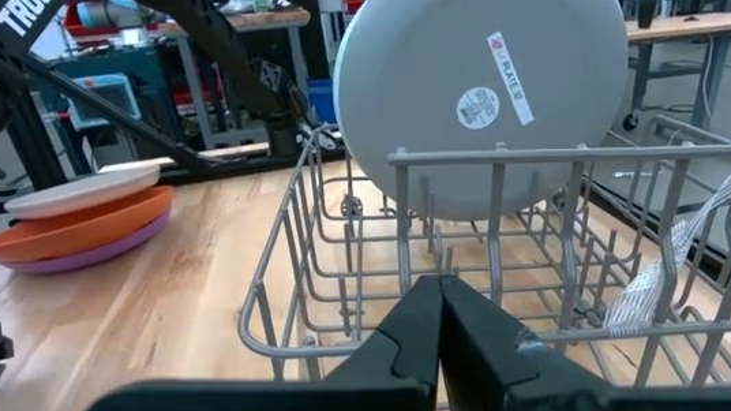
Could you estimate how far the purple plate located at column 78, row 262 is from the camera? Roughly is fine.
Approximately 0.5m

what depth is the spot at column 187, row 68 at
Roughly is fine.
Approximately 2.5m

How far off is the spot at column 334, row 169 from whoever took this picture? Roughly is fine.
Approximately 0.7m

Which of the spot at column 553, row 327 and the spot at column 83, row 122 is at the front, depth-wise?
The spot at column 553, row 327

